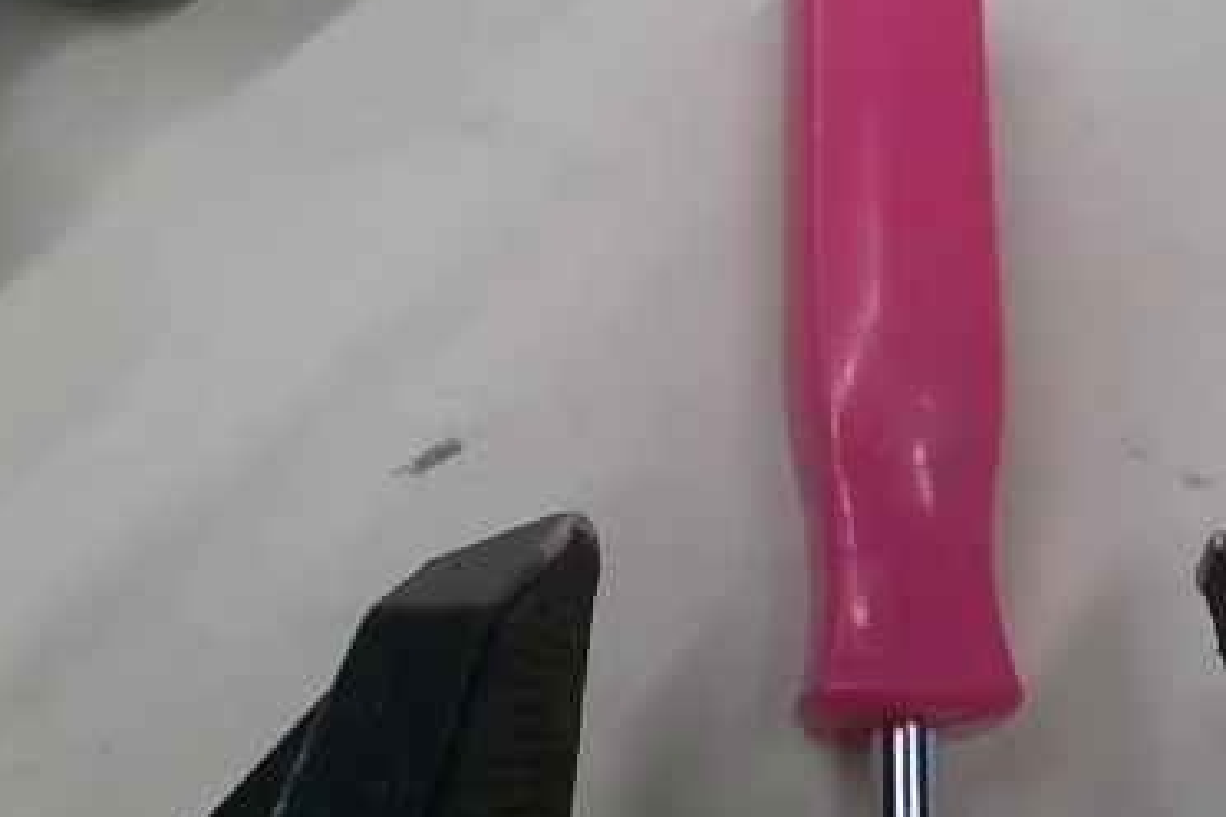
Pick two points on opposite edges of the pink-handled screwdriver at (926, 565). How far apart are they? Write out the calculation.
Actual span ~ 1.5 cm
Edge pixels: (815, 570), (993, 562)
Apparent span = sqrt((993 - 815)**2 + (570 - 562)**2) = 178 px
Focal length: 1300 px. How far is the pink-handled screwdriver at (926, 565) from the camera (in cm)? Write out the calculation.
Distance = focal length * actual span / apparent span = 1300 * 1.5 / 178 = 11.0 cm
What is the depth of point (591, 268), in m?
0.132
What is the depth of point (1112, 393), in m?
0.127
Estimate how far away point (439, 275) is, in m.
0.131
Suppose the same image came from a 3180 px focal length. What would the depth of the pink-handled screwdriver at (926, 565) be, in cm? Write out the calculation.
Distance = focal length * actual span / apparent span = 3180 * 1.5 / 178 = 26.8 cm
